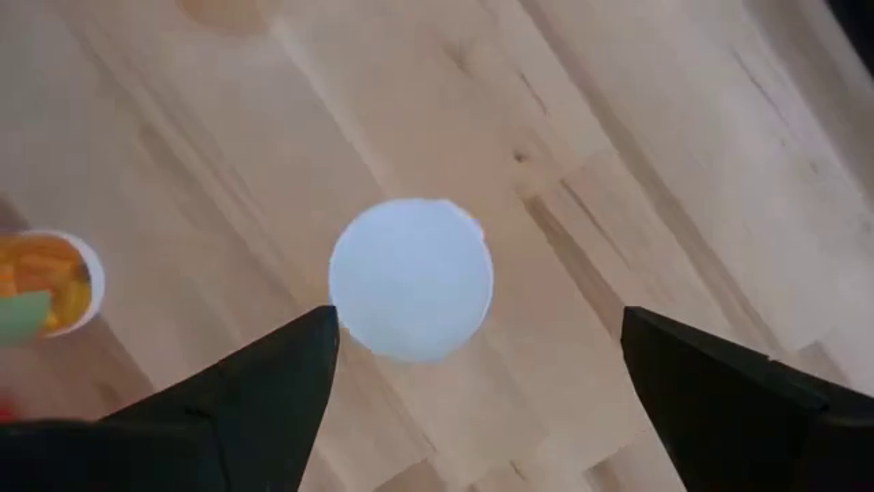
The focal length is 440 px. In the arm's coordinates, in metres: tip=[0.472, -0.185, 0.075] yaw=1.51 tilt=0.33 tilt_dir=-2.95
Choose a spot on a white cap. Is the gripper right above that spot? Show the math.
White cap: at (409, 279)
Going straight down, the gripper lands at: (485, 314)
Gap right in the image: about -0.022 m
Gap up in the image: about 0.010 m
Image right, in the arm's axes = (cos(yaw), sin(yaw)) = (cos(1.51), sin(1.51)) = (0.061, 0.998)
Image up, in the arm's axes = (-sin(yaw), cos(yaw)) = (-0.998, 0.061)
Move = gap right * image right + gap up * image up = -0.022 * (0.061, 0.998) + 0.010 * (-0.998, 0.061) = (-0.011, -0.021) m
Goal = tip + move = (0.472, -0.185) + (-0.011, -0.021) = (0.461, -0.206) m
Length of the move = sqrt((-0.011)^2 + (-0.021)^2) = 0.024 m
Lined up (within 0.02 m)? 0.024 >= 0.02, so no
